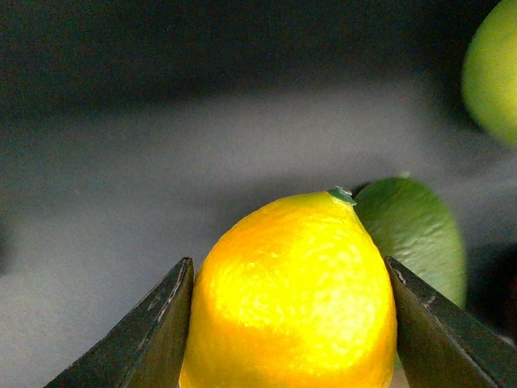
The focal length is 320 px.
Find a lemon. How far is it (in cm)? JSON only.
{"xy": [293, 305], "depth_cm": 7.4}
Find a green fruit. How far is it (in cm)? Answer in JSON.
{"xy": [489, 78], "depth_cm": 12.7}
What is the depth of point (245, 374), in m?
0.075
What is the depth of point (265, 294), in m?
0.076
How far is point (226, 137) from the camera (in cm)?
18.2
